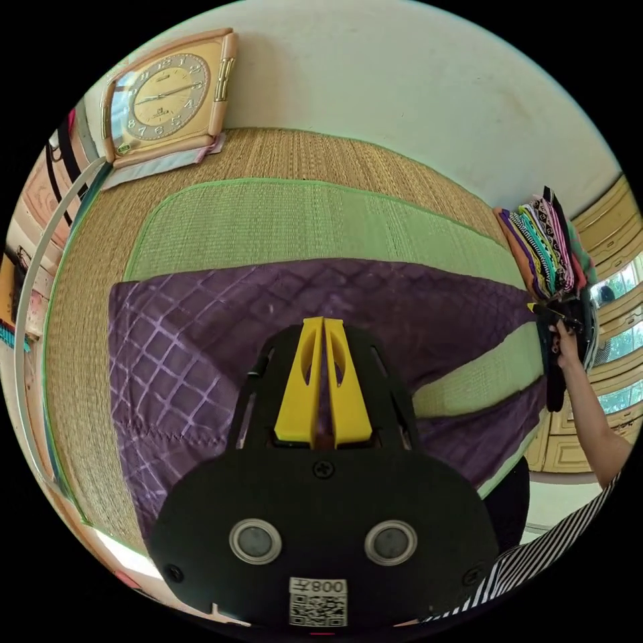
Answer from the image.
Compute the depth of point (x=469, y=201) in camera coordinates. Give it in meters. 0.522
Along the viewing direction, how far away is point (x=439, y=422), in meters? 0.247
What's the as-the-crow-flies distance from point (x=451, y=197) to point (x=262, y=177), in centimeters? 60.7
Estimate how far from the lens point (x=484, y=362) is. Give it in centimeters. 31.4
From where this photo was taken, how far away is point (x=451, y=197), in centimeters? 46.8
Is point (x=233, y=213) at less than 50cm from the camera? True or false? true
